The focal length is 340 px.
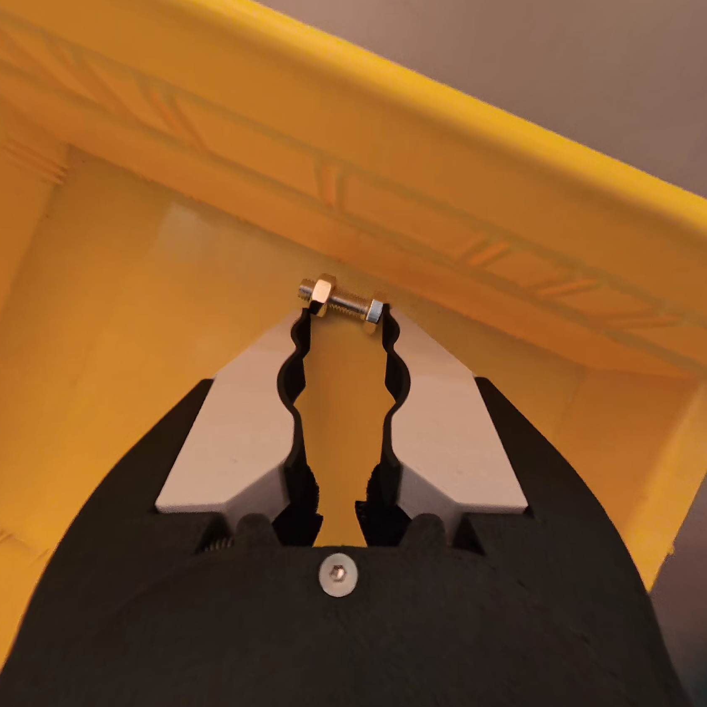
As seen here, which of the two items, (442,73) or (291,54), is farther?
(442,73)

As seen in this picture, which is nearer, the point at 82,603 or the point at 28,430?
the point at 82,603

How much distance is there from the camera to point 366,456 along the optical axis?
16.4cm

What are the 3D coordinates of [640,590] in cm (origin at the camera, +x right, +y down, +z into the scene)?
(4.4, 3.6, 5.4)

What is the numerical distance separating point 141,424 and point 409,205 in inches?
6.18

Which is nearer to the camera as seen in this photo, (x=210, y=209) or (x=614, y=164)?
(x=614, y=164)

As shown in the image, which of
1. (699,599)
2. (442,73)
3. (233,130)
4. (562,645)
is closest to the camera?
(562,645)

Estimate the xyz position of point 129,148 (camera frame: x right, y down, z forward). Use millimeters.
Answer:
(-86, -78, 123)

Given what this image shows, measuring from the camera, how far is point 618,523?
0.124 m

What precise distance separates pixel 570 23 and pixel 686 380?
6.52 inches

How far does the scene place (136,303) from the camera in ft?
0.514

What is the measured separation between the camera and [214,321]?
15.8cm

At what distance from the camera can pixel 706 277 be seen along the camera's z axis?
0.069 m

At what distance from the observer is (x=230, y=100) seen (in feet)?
0.236

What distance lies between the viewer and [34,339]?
15.6 centimetres

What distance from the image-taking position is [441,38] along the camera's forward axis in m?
0.151

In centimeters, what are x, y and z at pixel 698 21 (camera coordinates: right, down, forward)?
(15.8, -15.3, 15.2)

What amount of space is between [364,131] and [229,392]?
6.9cm

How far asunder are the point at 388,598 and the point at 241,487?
1.31 inches

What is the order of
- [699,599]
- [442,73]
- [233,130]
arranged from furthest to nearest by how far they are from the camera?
1. [699,599]
2. [442,73]
3. [233,130]

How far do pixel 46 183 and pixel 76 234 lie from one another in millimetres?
23

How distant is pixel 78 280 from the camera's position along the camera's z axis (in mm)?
155

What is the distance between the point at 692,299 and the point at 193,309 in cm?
17.3
